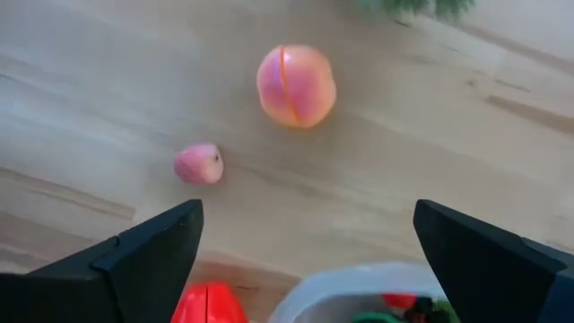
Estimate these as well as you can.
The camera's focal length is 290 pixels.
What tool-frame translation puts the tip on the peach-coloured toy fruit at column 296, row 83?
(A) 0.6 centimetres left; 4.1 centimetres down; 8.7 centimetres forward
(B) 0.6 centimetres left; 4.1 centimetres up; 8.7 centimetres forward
(B) 0.6 centimetres left; 4.1 centimetres up; 8.7 centimetres forward
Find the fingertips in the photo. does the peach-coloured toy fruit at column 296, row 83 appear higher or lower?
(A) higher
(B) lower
(A) higher
